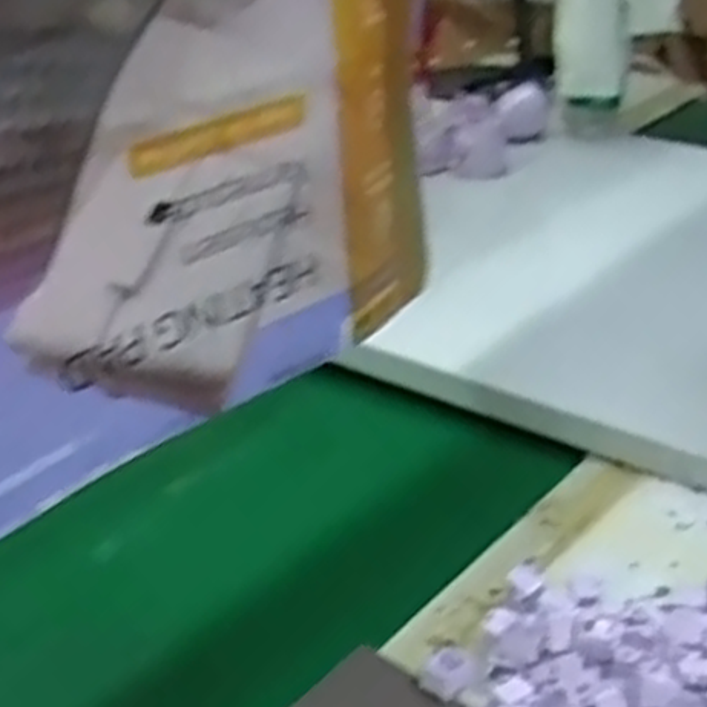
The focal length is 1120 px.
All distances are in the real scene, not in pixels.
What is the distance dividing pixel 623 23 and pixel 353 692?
2.714 feet

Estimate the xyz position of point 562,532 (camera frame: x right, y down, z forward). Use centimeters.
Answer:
(13.0, 11.2, 69.1)

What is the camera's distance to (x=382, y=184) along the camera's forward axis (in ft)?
1.385

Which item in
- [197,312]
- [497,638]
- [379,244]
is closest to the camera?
[197,312]

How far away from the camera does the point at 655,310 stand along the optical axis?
3.737 ft

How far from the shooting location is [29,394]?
0.326m

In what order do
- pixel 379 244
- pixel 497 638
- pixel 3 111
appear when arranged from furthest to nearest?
pixel 497 638, pixel 379 244, pixel 3 111

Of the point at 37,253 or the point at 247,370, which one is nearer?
the point at 37,253

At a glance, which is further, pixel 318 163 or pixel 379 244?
pixel 379 244

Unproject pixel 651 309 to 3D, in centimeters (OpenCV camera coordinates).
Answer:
(30.5, -4.5, 114.2)

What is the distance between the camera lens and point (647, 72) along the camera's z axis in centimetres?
153.5

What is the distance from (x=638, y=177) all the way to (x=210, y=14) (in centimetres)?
89.7

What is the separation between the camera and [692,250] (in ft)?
3.722

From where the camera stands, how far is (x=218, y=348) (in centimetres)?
37.5

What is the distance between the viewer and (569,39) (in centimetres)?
121.1

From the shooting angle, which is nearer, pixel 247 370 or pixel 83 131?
pixel 83 131

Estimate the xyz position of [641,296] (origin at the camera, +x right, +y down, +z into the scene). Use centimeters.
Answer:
(29.6, -5.8, 114.6)

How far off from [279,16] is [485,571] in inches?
15.49

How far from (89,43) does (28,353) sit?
8.7 centimetres

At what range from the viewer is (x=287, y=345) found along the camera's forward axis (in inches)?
15.59

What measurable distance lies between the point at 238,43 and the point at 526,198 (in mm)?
858

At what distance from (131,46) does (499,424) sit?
20.53 inches

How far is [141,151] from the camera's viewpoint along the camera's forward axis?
33.2 cm
